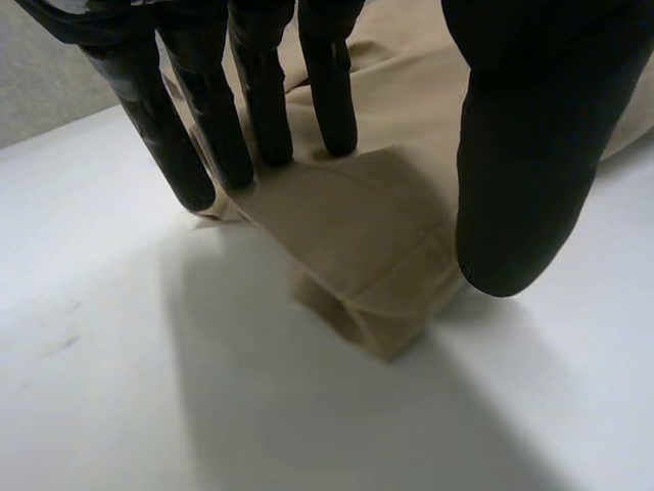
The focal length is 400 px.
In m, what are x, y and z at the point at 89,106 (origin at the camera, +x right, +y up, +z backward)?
(-0.374, 0.222, -0.623)

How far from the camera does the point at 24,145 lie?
1.921 ft

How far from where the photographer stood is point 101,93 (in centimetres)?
62.2

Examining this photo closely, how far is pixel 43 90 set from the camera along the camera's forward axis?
1.945 ft

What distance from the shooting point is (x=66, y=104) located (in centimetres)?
61.1

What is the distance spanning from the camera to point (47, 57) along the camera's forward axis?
57.7 cm

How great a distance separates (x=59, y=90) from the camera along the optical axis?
23.63 inches

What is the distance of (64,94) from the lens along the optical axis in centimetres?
60.5

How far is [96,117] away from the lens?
1.987 ft

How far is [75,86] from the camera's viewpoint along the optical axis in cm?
60.5
